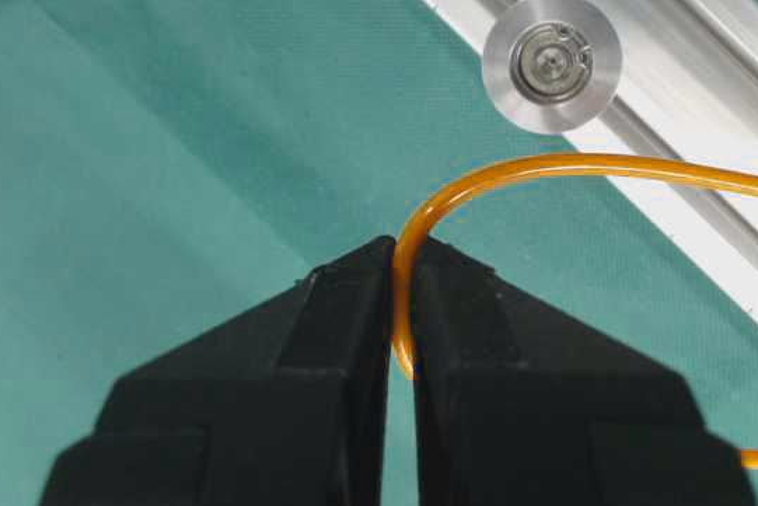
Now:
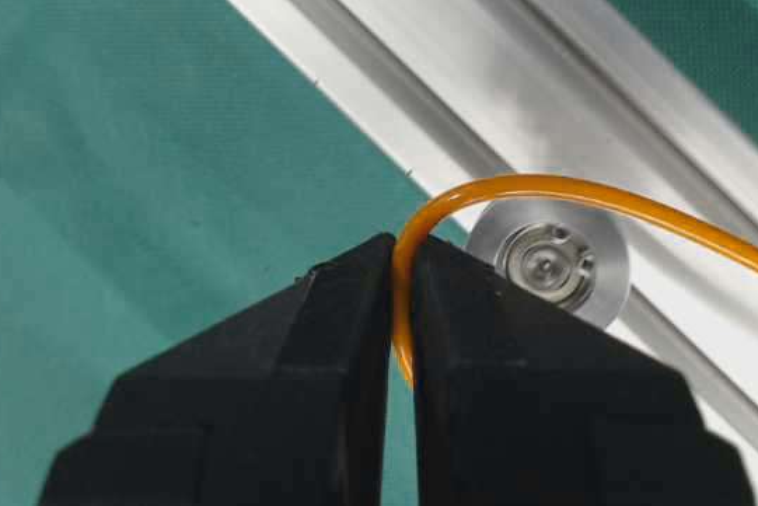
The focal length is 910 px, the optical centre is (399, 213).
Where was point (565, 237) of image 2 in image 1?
[568, 36]
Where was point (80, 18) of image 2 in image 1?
out of view
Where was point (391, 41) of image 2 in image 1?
out of view
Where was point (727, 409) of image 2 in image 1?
[706, 212]
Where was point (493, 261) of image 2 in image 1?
[509, 58]
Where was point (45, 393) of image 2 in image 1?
[111, 231]
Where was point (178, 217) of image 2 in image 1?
[229, 68]
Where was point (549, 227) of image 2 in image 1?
[554, 27]
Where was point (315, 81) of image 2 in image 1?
out of view
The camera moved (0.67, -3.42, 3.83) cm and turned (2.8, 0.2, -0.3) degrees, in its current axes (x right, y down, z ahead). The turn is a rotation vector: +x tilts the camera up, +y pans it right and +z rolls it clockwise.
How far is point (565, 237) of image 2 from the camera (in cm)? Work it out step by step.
Same point in image 1: (568, 36)
Lens distortion: small
With the camera's turn undone = (568, 36) rotated by (-2.8, -0.2, 0.3) degrees = (564, 83)
Disparity in y = 83 − 237 = -154 px
Pixels from centre = 83 − 213 = -130 px
Depth = (focal length × move down − pixels from centre × move ahead) ÷ disparity = (910 × (-3.42) − (-130) × 3.83) ÷ (-154) = (-3112.2 − (-497.9)) ÷ (-154) = -2614.3 ÷ (-154) = 17.0 cm
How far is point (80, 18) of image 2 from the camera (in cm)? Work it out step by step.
Same point in image 1: out of view, so can't triangulate
Estimated depth ≈ 25.1 cm
